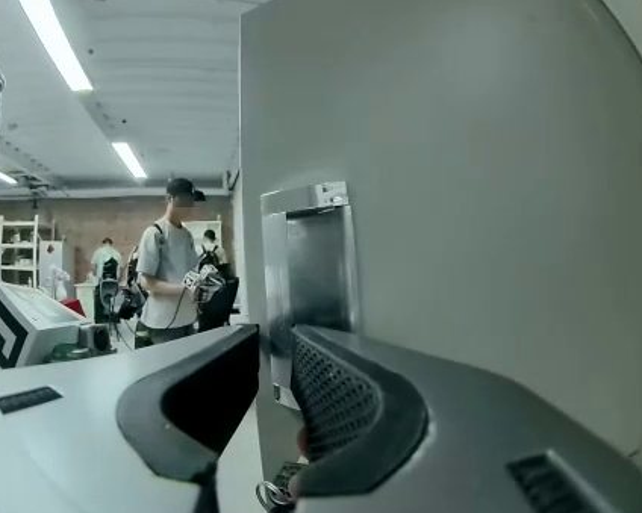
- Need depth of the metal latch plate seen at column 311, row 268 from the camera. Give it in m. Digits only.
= 0.11
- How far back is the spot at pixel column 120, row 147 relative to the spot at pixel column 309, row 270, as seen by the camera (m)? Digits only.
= 1.62
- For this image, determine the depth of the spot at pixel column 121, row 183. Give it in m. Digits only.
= 3.11
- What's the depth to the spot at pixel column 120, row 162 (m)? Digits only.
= 2.57
